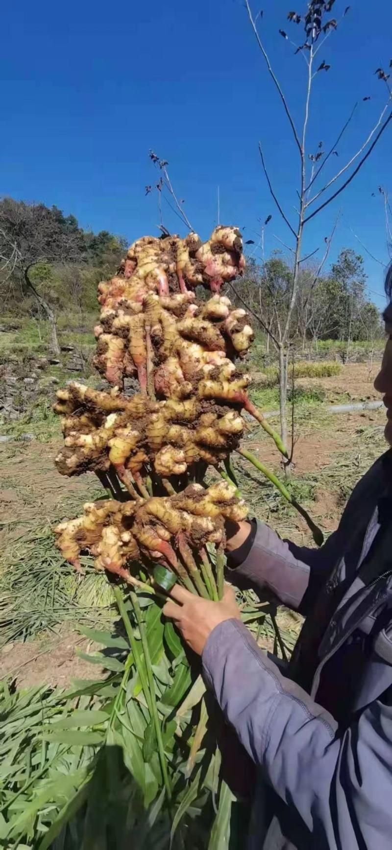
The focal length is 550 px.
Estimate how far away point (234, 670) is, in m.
0.639
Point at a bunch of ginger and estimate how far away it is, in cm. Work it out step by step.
Pixel: (161, 408)
Edge pixels: (128, 576), (189, 235)
Apparent span = √((189 − 128)² + (576 − 235)²) = 346 px
Physical span ≈ 45.2 cm
Distance from the camera = focal length × physical span ÷ apparent span = 550 × 45.2 ÷ 346 = 71.8 cm
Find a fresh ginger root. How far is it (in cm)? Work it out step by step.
Pixel: (150, 527)
Edge pixels: (58, 547), (245, 508)
Apparent span = √((245 − 58)² + (547 − 508)²) = 191 px
Physical span ≈ 24.2 cm
Distance from the camera = focal length × physical span ÷ apparent span = 550 × 24.2 ÷ 191 = 69.7 cm
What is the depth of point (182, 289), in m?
0.765
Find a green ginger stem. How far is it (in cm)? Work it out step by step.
Pixel: (144, 675)
Edge pixels: (118, 588), (169, 801)
Apparent span = √((169 − 118)² + (801 − 588)²) = 219 px
Physical span ≈ 29.8 cm
Distance from the camera = focal length × physical span ÷ apparent span = 550 × 29.8 ÷ 219 = 74.8 cm
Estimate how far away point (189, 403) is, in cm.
69.2
